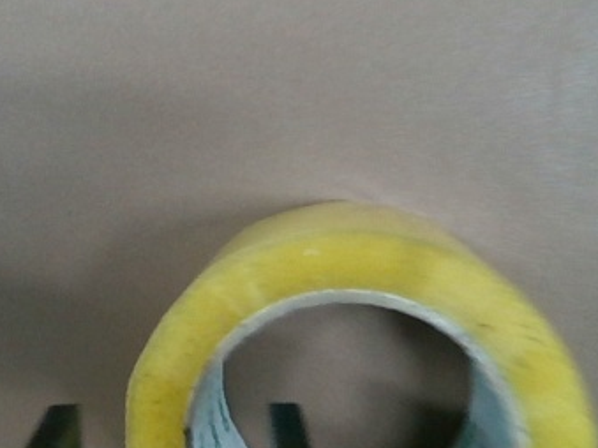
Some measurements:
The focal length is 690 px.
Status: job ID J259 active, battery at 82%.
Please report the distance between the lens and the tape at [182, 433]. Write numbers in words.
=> seven inches
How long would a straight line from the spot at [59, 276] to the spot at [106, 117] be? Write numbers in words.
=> two inches
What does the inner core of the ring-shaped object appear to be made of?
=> It seems to be made of cardboard.
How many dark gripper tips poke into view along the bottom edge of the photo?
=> Two dark gripper tips are in view.
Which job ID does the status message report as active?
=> The active job ID is J259.
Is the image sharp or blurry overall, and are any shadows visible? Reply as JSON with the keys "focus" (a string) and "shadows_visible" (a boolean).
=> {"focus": "blurry", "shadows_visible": true}
